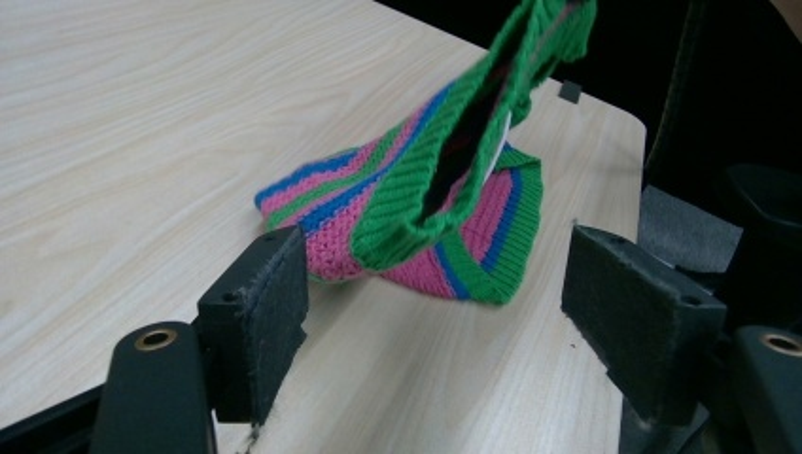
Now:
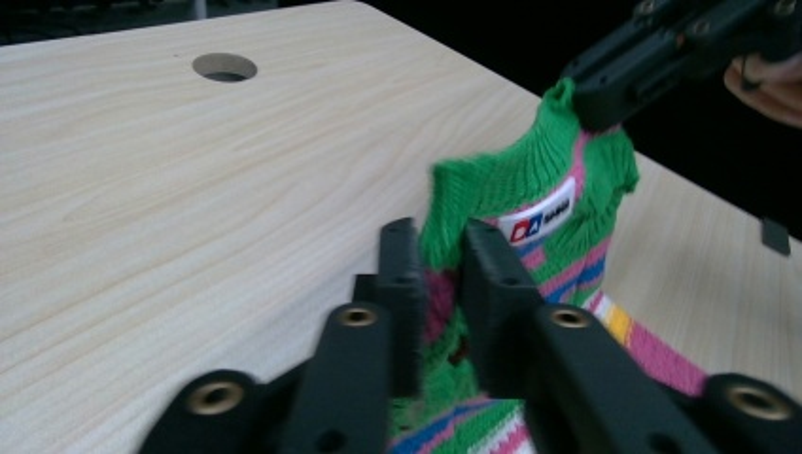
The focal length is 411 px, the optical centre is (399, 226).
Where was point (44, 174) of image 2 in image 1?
out of view
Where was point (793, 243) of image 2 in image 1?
[584, 95]
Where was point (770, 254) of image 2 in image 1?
[562, 102]
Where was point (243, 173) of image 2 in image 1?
[65, 47]
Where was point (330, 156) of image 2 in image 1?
[158, 38]
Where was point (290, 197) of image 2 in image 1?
[113, 64]
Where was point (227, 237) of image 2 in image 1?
[46, 87]
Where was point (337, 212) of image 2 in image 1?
[160, 74]
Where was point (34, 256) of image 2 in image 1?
out of view
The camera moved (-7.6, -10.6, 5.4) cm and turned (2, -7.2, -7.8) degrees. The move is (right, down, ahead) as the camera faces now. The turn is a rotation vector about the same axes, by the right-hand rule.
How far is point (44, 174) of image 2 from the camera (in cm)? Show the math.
Match in image 1: out of view, so can't triangulate
Depth ≈ 21.7 cm
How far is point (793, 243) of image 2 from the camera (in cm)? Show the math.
Match in image 1: (584, 95)
Lens distortion: small
With the camera's turn undone = (584, 95) rotated by (-2, 7.2, 7.8) degrees = (664, 133)
Parallax in x = 664 - 793 = -129 px
Pixels from centre = 664 - 399 = 265 px
Depth = (focal length * move right - pixels from centre * move ahead) / parallax = (411 * (-7.6) - 265 * 5.4) / (-129) = (-3123.6 - 1431) / (-129) = -4554.6 / (-129) = 35.3 cm
